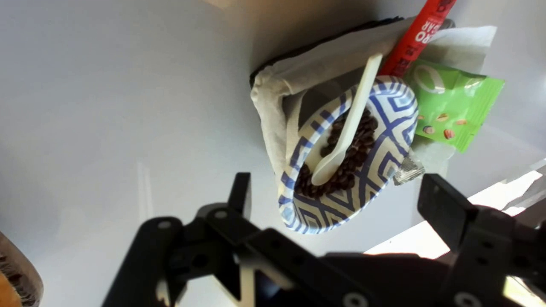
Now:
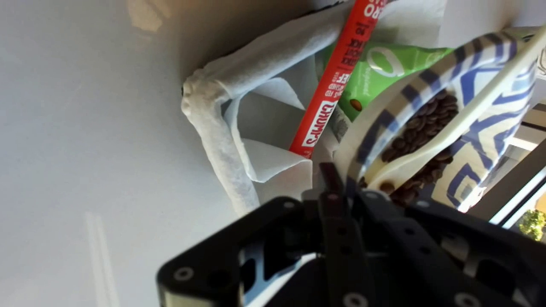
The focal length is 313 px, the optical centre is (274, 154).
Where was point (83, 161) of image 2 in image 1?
[167, 123]
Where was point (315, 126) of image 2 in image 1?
hidden
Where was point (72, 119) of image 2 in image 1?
[165, 89]
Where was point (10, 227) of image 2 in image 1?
[109, 164]
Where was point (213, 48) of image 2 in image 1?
[282, 45]
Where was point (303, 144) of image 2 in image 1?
hidden
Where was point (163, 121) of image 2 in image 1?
[231, 100]
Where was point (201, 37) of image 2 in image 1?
[273, 35]
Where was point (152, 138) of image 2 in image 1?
[220, 113]
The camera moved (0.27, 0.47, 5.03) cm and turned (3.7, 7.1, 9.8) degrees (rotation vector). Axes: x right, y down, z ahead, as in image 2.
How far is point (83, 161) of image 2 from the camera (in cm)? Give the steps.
In image 1: (167, 123)
Lens distortion: small
With the camera's turn undone = (167, 123) rotated by (-3.7, -7.1, -9.8) degrees = (120, 165)
Shift in x = 120 - 83 = 37 px
Pixels from centre = 120 - 274 = -154 px
Depth = (focal length * move right - pixels from centre * move ahead) / shift = (313 * 0.27 - (-154) * 5.03) / 37 = (84.51 - (-774.62)) / 37 = 859.13 / 37 = 23.2 cm
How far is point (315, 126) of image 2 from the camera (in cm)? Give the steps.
In image 1: hidden, so can't triangulate
Estimated depth: about 25.9 cm
